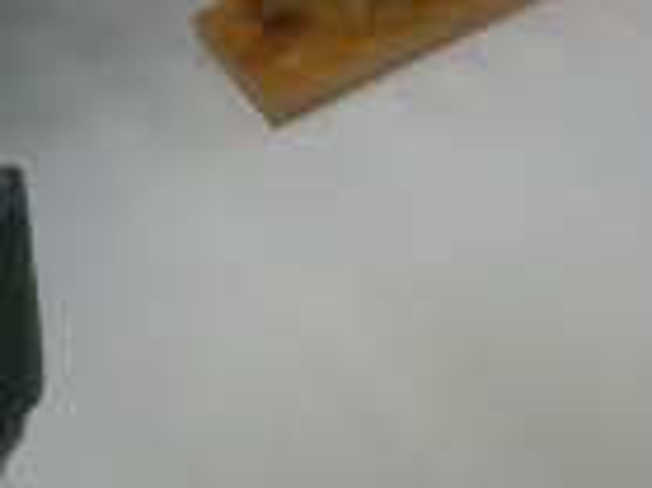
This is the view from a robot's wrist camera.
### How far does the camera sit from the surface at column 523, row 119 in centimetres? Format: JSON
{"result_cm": 35.1}

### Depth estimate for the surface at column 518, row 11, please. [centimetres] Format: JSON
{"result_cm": 39.2}

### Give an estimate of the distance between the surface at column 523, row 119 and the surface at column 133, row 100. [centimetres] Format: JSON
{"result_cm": 14.9}

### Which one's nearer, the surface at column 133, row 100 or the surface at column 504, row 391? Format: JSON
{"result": "surface at column 504, row 391"}

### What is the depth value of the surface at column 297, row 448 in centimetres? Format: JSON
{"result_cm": 27.9}

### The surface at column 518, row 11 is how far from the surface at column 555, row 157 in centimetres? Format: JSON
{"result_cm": 8.5}

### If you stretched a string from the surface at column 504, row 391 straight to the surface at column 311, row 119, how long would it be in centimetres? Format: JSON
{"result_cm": 13.5}

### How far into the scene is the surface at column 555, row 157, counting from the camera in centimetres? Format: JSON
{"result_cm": 33.5}

